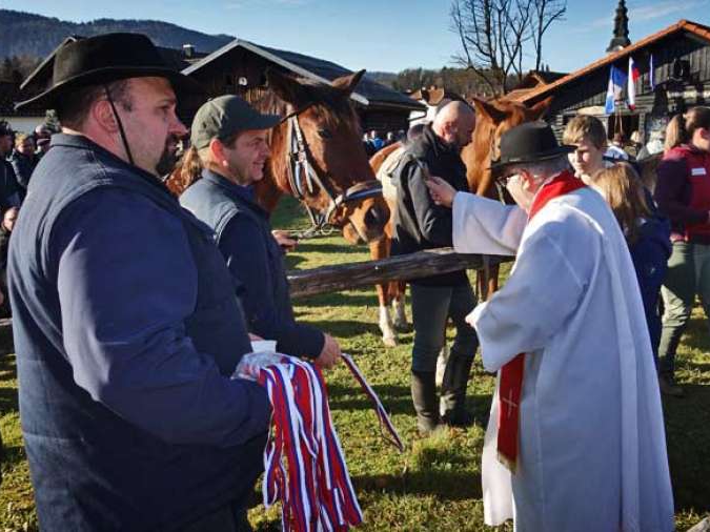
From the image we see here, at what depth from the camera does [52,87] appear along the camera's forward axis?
62.4 inches

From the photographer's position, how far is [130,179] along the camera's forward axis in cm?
147

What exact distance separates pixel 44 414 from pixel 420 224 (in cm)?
300

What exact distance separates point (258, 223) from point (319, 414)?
90 cm

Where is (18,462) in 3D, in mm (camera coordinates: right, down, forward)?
(-2531, 1482, 4686)

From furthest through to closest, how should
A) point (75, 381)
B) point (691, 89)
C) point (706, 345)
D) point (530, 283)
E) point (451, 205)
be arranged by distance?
1. point (691, 89)
2. point (706, 345)
3. point (451, 205)
4. point (530, 283)
5. point (75, 381)

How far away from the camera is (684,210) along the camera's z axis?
15.6 ft

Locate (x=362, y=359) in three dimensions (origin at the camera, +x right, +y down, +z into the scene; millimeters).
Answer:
(86, 1018, 6479)

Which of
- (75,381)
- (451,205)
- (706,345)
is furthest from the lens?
(706,345)

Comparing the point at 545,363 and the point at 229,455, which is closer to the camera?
the point at 229,455

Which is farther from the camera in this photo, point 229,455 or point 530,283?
point 530,283

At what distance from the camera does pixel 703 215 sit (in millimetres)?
4706

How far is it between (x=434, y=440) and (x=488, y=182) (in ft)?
10.00

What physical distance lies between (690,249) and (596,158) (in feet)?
5.20

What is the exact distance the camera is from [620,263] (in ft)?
8.06

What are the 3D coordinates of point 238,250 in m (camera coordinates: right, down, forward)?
(-0.44, -0.06, 2.27)

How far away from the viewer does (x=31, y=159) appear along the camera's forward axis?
1102cm

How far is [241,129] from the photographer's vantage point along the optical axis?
8.04 ft

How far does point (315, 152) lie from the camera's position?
448cm

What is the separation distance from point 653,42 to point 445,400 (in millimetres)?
23123

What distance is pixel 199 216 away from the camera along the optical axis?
93.9 inches

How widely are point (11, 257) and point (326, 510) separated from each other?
44.3 inches

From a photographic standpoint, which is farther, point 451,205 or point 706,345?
point 706,345
